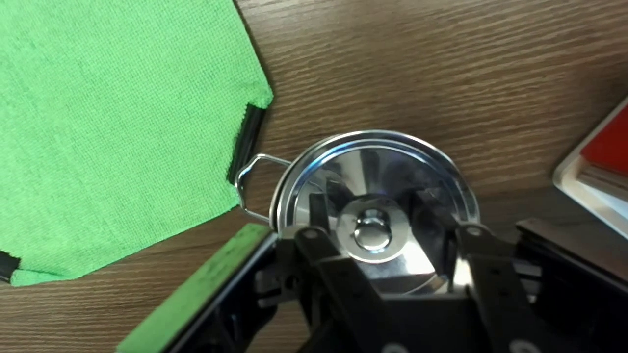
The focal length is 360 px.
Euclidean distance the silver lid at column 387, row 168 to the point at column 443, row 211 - 0.037 metres
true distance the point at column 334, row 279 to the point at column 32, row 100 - 0.253 metres
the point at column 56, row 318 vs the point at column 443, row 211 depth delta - 0.135 metres
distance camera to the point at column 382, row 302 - 0.084 metres
